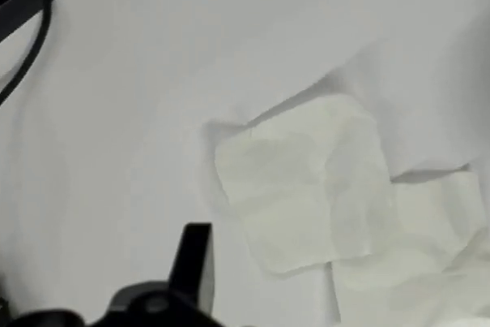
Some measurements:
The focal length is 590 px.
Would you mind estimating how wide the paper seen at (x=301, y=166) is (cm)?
Around 11.6 centimetres.

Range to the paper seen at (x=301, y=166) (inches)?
Around 17.0 inches.

